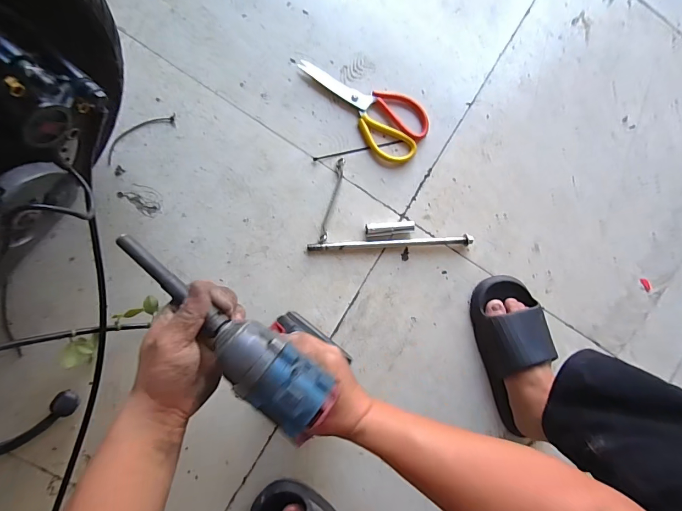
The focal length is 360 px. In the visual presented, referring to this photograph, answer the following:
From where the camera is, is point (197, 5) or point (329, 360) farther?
point (197, 5)

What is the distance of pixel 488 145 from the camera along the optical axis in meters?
0.618

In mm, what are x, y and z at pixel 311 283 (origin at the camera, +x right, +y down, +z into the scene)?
(-47, 44, 570)

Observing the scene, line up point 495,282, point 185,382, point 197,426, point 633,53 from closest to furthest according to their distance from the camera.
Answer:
point 185,382 → point 197,426 → point 495,282 → point 633,53

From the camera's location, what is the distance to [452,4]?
61.0 centimetres

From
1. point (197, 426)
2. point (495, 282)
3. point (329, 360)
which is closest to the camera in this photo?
point (329, 360)

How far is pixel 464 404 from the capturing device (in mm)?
600

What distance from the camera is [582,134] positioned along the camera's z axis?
0.640m

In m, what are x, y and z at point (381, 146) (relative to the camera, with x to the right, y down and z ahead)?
(0.068, -0.179, 0.591)

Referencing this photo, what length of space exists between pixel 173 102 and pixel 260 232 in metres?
0.233

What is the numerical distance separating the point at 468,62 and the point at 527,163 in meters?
0.201

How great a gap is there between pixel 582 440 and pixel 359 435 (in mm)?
296

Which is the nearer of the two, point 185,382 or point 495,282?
point 185,382

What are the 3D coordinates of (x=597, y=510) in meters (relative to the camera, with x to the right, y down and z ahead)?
(0.194, 0.193, 0.271)

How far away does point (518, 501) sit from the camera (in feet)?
0.987

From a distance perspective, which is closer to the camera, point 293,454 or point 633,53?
point 293,454

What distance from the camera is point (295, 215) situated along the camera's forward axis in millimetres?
567

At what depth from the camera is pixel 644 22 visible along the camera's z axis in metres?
0.662

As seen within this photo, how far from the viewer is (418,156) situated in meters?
0.600

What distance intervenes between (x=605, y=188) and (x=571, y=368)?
0.359 metres

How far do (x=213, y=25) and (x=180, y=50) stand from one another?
0.214 ft

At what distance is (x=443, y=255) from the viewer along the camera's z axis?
0.605m

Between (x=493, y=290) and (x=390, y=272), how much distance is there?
6.85 inches
